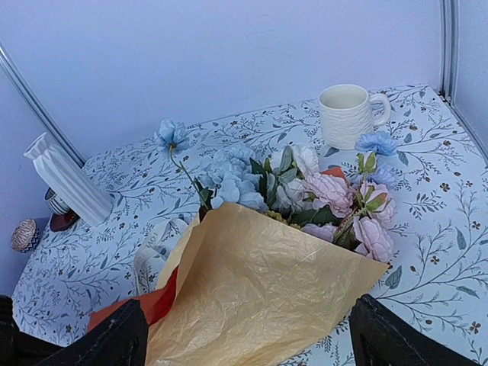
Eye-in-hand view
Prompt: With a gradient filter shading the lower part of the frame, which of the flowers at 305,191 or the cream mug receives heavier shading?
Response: The flowers.

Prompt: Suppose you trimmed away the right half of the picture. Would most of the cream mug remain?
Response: No.

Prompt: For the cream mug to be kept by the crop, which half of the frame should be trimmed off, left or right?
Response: Left.

